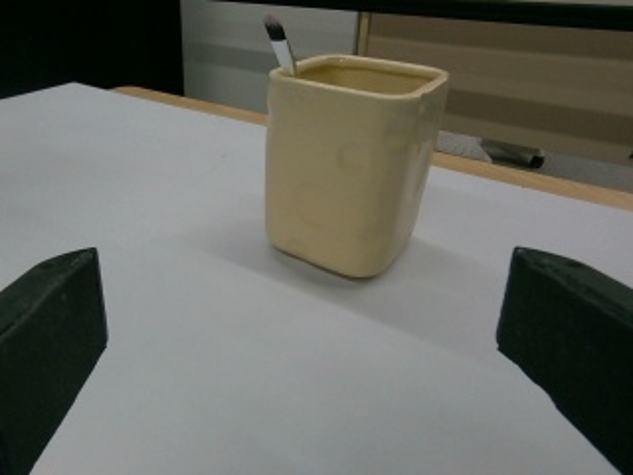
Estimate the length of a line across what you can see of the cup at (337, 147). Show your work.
Actual size ~ 13.0 cm
Edge pixels: (310, 262), (359, 56)
Size in the image = sqrt((359 - 310)**2 + (262 - 56)**2) = 212 px
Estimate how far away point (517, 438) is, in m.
0.17
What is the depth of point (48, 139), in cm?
44.5
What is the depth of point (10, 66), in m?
1.11
